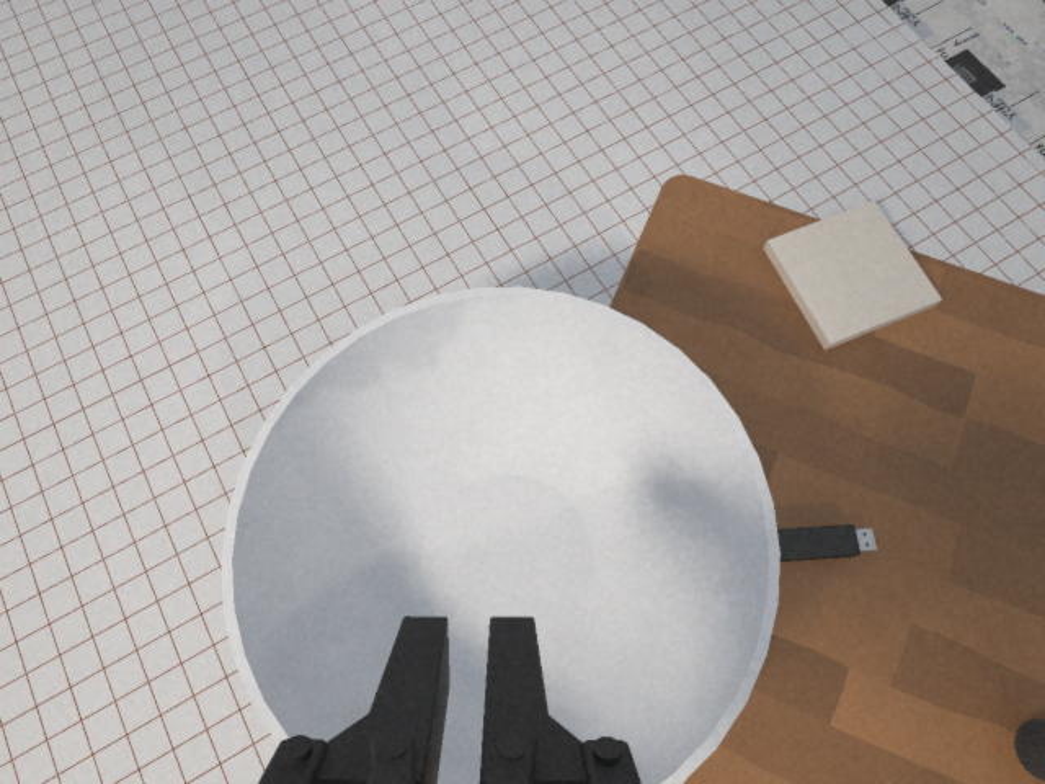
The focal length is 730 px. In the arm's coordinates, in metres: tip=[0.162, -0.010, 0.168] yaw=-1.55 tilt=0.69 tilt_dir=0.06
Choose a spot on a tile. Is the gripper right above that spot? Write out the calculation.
Tile: at (851, 275)
Where the gripper would land if lowered straight down: (495, 655)
Error right in the picture ≈ 0.141 m
Error up in the picture ≈ 0.145 m
Picture right, in the arm's axes = (cos(yaw), sin(yaw)) = (cos(-1.55), sin(-1.55)) = (0.021, -1.000)
Picture up, in the arm's axes = (-sin(yaw), cos(yaw)) = (1.000, 0.021)
Move = error right × picture right + error up × picture up = 0.141 × (0.021, -1.000) + 0.145 × (1.000, 0.021) = (0.148, -0.138) m
Target = tip + move = (0.162, -0.010) + (0.148, -0.138) = (0.310, -0.148) m
Length of the move = √(0.148² + (-0.138)²) = 0.202 m
Lined up (within 0.02 m)? 0.202 ≥ 0.02, so no
